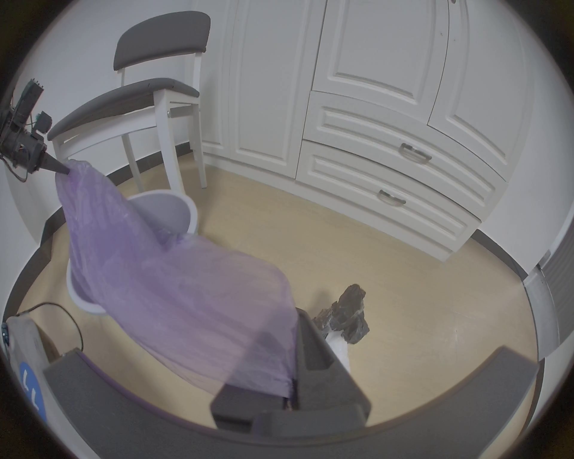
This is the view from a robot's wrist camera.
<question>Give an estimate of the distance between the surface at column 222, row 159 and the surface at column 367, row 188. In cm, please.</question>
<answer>Around 78 cm</answer>
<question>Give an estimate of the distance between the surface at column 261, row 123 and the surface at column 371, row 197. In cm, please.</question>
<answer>Around 55 cm</answer>
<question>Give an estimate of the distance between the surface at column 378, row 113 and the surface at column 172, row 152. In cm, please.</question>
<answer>Around 58 cm</answer>
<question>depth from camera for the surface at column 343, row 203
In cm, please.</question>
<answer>Around 63 cm</answer>
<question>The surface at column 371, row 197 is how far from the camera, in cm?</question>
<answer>Around 55 cm</answer>
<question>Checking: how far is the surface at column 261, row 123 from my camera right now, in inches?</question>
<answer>Around 23 in</answer>
